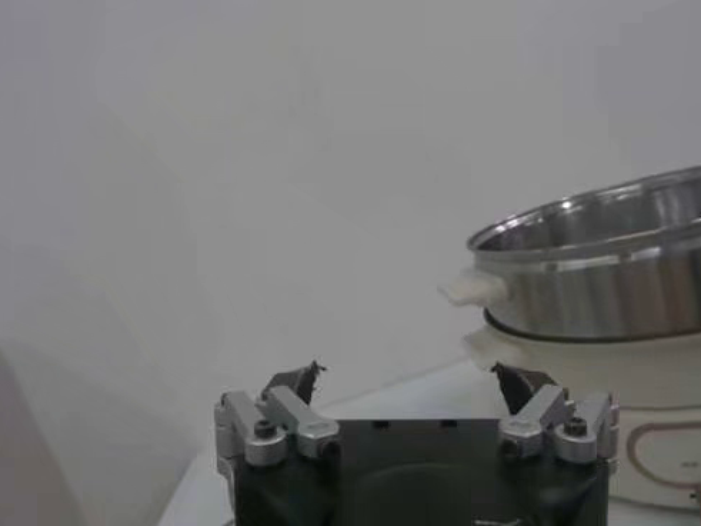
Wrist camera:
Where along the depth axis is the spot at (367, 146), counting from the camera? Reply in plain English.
The depth at the spot at (367, 146) is 67 centimetres.
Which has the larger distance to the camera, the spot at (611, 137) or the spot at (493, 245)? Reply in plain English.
Between the spot at (611, 137) and the spot at (493, 245), the object deeper in the scene is the spot at (611, 137).
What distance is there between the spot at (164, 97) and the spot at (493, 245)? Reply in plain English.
The spot at (493, 245) lies at a distance from the spot at (164, 97) of about 47 centimetres.
